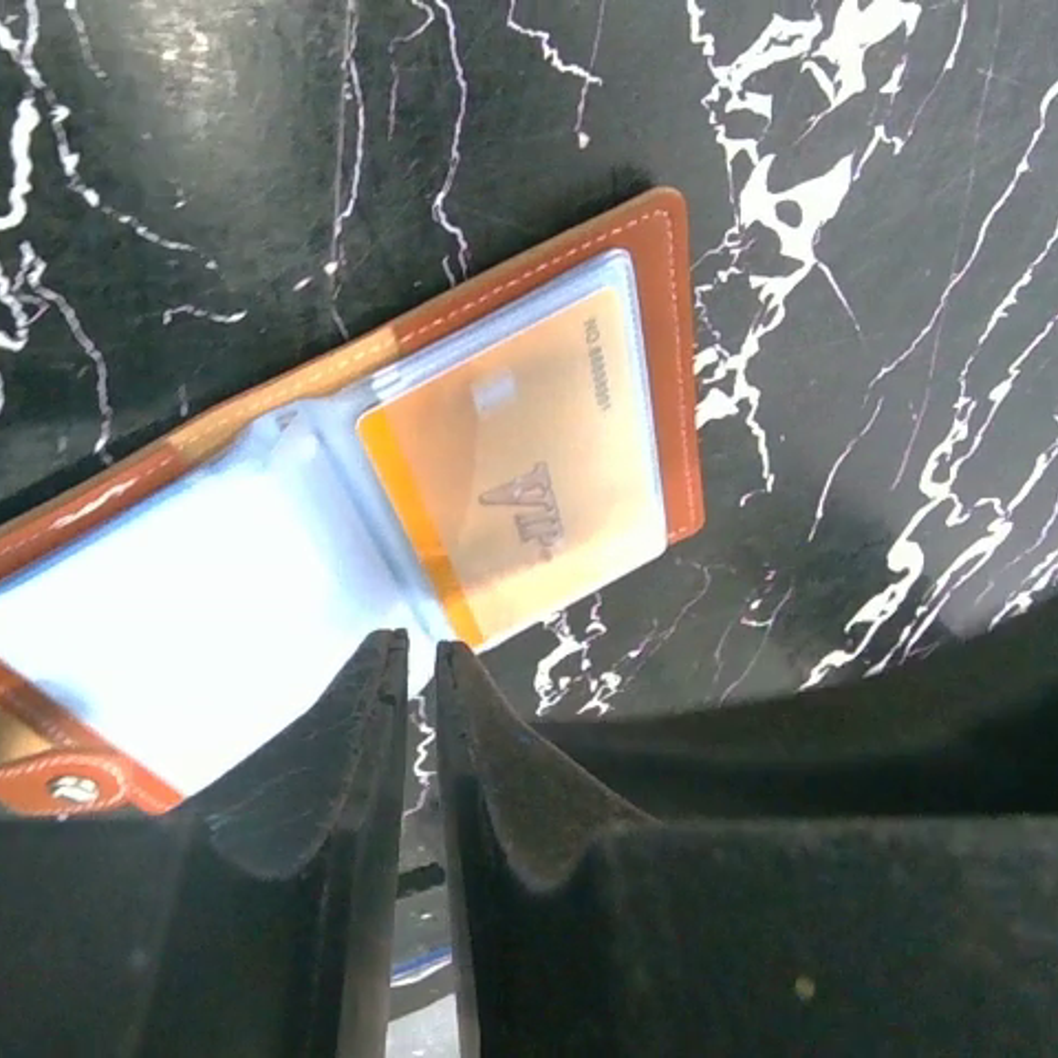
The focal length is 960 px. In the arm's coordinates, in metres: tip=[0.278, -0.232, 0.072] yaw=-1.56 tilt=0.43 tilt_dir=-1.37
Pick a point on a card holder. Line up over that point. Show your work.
Card holder: at (417, 490)
Where the gripper would land: (317, 471)
Error right in the picture ≈ 0.020 m
Error up in the picture ≈ -0.011 m
Picture right, in the arm's axes = (cos(yaw), sin(yaw)) = (cos(-1.56), sin(-1.56)) = (0.011, -1.000)
Picture up, in the arm's axes = (-sin(yaw), cos(yaw)) = (1.000, 0.011)
Move = error right × picture right + error up × picture up = 0.020 × (0.011, -1.000) + (-0.011) × (1.000, 0.011) = (-0.011, -0.020) m
Target = tip + move = (0.278, -0.232) + (-0.011, -0.020) = (0.267, -0.252) m
Length of the move = √((-0.011)² + (-0.020)²) = 0.023 m
Already lined up (within 0.02 m)? 0.023 ≥ 0.02, so no
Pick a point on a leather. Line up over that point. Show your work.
Leather: at (23, 750)
Where the gripper would land: (317, 471)
Error right in the picture ≈ -0.067 m
Error up in the picture ≈ -0.044 m
Picture right, in the arm's axes = (cos(yaw), sin(yaw)) = (cos(-1.56), sin(-1.56)) = (0.011, -1.000)
Picture up, in the arm's axes = (-sin(yaw), cos(yaw)) = (1.000, 0.011)
Move = error right × picture right + error up × picture up = -0.067 × (0.011, -1.000) + (-0.044) × (1.000, 0.011) = (-0.045, 0.067) m
Target = tip + move = (0.278, -0.232) + (-0.045, 0.067) = (0.233, -0.165) m
Length of the move = √((-0.045)² + 0.067²) = 0.081 m
Already lined up (within 0.02 m)? 0.081 ≥ 0.02, so no
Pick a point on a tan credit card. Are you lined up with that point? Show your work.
Tan credit card: at (508, 446)
Where the gripper would land: (317, 471)
Error right in the picture ≈ 0.039 m
Error up in the picture ≈ -0.005 m, ignoring height (the point only appears above the landing spot because of the viewpoint)
Picture right, in the arm's axes = (cos(yaw), sin(yaw)) = (cos(-1.56), sin(-1.56)) = (0.011, -1.000)
Picture up, in the arm's axes = (-sin(yaw), cos(yaw)) = (1.000, 0.011)
Move = error right × picture right + error up × picture up = 0.039 × (0.011, -1.000) + (-0.005) × (1.000, 0.011) = (-0.005, -0.039) m
Target = tip + move = (0.278, -0.232) + (-0.005, -0.039) = (0.273, -0.271) m
Length of the move = √((-0.005)² + (-0.039)²) = 0.039 m
Lined up (within 0.02 m)? 0.039 ≥ 0.02, so no
